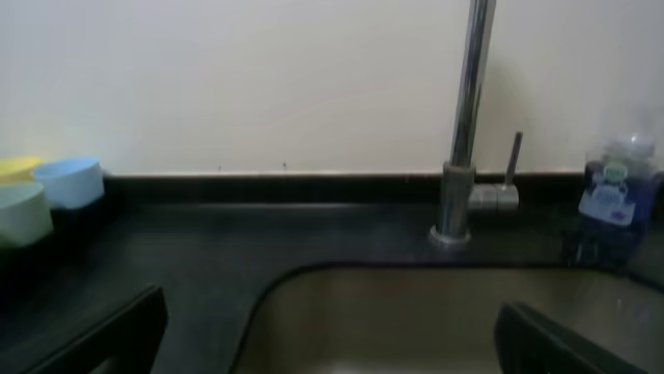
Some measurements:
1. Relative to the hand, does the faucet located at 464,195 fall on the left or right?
right
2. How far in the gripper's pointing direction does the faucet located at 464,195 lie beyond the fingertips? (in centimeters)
28.7
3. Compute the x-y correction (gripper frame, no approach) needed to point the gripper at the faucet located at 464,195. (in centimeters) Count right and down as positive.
15.4, 12.1
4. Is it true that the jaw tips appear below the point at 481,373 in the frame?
no
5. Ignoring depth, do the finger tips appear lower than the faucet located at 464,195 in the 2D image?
yes
